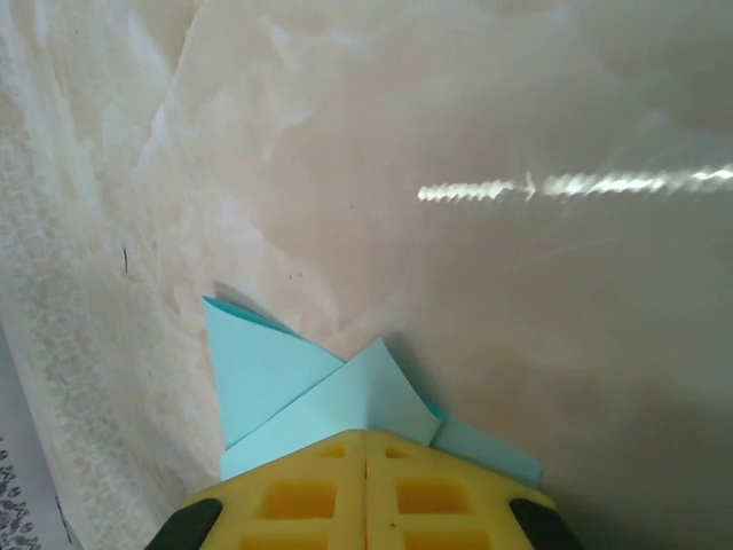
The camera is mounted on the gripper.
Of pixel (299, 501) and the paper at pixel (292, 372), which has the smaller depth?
pixel (299, 501)
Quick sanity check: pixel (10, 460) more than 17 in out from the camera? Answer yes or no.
yes
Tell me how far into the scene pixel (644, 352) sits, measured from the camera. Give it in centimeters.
5.4 cm
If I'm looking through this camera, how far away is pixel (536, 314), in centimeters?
6.2 cm
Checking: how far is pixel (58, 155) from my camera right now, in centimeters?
19.6 cm
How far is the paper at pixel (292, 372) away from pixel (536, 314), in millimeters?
64 mm
